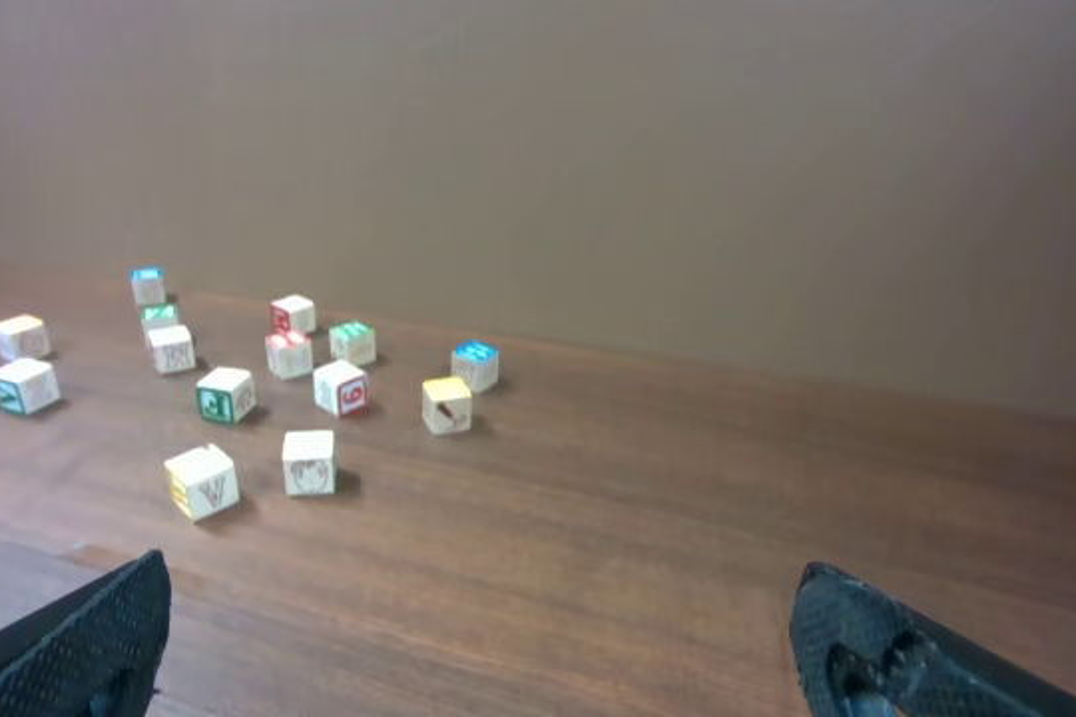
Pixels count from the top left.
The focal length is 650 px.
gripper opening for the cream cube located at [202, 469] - 40 millimetres
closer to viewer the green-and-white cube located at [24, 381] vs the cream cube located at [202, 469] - the cream cube
